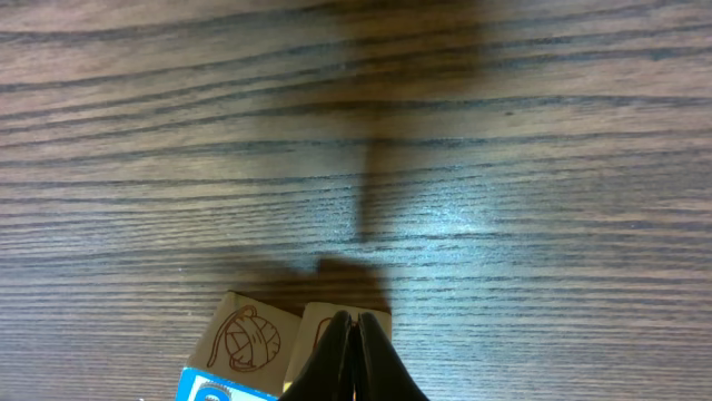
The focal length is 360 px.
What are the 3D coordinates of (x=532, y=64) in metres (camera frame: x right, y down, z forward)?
(0.039, -0.030, 0.078)

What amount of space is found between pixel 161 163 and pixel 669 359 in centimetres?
17.1

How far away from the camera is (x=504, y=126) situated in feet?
0.282

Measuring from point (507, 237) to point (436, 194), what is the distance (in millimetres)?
25

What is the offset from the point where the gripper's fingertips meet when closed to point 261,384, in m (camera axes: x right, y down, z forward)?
(-0.027, 0.020, 0.011)

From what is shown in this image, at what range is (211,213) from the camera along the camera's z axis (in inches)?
4.33

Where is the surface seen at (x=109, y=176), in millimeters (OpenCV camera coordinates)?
(-73, -7, 108)

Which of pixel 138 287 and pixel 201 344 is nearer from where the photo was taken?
pixel 201 344

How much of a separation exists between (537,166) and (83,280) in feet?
0.519

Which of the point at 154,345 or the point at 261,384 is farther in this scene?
the point at 154,345

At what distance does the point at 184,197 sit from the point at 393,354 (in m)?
0.077

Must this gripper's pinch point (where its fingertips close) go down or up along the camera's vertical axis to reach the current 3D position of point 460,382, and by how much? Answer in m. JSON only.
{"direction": "down", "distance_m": 0.035}

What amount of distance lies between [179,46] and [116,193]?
5.3 centimetres

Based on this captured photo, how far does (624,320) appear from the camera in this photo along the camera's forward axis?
11.2cm

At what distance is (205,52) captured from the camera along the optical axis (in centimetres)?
8.6

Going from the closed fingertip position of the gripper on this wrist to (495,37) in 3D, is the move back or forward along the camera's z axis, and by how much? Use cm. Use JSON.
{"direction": "back", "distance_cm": 1.8}

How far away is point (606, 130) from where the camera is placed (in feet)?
0.274

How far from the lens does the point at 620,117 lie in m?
0.082

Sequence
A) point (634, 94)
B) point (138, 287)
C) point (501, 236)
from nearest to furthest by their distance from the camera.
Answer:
1. point (634, 94)
2. point (501, 236)
3. point (138, 287)

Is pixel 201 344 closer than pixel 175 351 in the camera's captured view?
Yes

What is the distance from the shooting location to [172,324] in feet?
0.460

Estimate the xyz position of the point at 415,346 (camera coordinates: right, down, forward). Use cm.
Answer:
(2.3, 5.3, 13.0)

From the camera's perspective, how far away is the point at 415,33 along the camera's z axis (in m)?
0.078

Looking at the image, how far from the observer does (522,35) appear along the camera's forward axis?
76 mm

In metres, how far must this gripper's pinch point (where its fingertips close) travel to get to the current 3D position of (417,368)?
0.056

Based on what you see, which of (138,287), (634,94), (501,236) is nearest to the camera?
(634,94)
